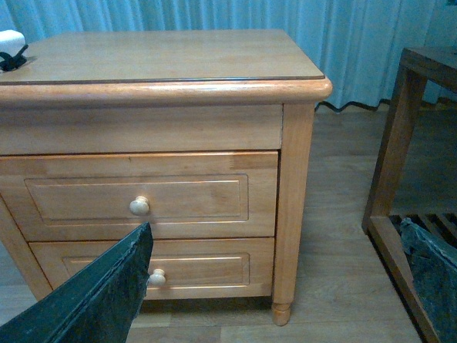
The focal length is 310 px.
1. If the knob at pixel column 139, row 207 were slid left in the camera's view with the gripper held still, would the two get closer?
No.
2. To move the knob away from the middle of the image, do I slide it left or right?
Left.
